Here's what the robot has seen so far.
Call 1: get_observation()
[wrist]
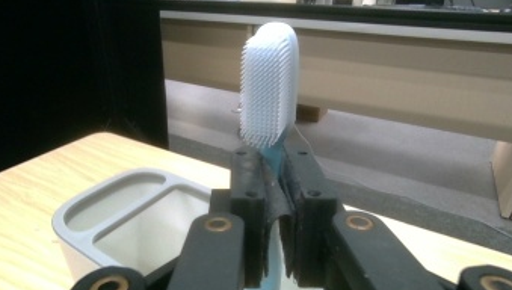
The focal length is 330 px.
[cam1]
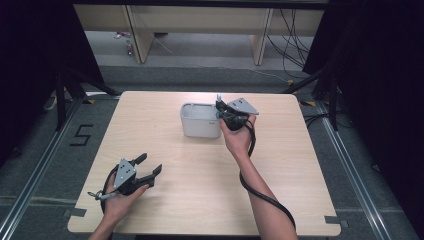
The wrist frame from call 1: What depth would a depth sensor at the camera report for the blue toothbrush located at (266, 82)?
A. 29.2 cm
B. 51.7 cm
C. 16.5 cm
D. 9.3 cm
D
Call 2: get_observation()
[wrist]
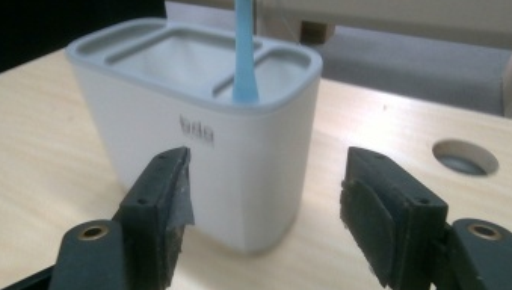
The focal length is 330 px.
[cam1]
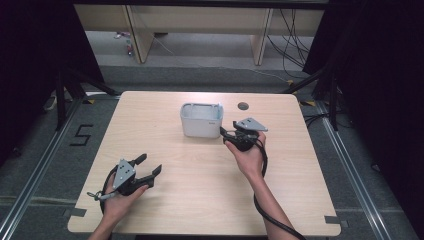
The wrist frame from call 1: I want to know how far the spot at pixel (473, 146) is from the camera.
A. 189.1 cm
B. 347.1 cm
A
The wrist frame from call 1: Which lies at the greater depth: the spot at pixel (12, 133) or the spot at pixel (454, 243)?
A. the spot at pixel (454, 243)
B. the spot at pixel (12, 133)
B
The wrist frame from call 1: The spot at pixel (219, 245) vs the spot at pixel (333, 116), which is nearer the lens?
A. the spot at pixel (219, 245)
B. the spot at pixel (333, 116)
A
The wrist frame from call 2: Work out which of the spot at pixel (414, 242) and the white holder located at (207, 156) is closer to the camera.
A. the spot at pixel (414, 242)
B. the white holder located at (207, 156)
A
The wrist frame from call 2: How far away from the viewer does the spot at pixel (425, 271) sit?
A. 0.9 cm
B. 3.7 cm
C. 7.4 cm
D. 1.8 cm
C
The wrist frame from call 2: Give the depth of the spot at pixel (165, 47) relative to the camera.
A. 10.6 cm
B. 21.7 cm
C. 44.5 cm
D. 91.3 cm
B
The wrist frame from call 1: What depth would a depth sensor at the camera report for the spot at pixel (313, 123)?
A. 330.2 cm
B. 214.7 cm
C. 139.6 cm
B
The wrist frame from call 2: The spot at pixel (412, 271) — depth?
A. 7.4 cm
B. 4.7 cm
A
